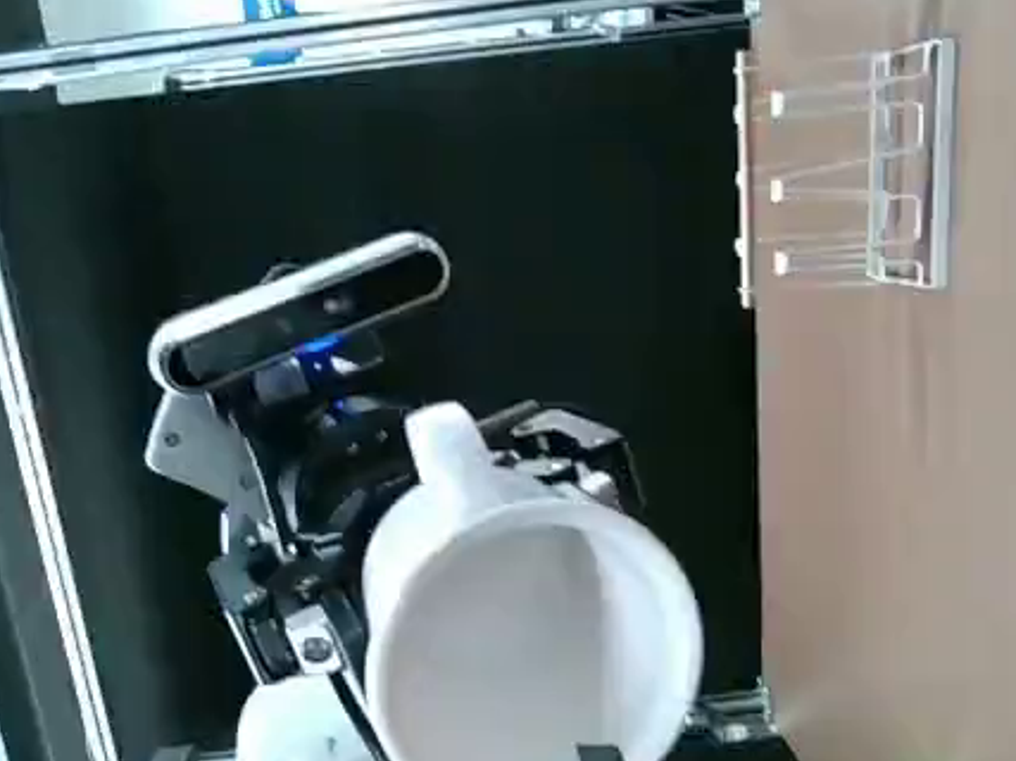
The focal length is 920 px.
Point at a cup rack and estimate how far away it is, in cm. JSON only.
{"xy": [845, 162], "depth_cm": 105.1}
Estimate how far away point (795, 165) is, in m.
1.189
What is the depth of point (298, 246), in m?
1.366
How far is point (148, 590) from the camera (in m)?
1.503
